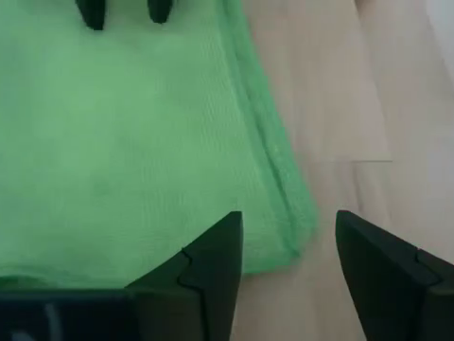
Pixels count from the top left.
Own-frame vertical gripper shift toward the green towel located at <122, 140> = up
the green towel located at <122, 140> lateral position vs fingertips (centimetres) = left: 7.8
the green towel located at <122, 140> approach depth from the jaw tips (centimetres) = 4.7
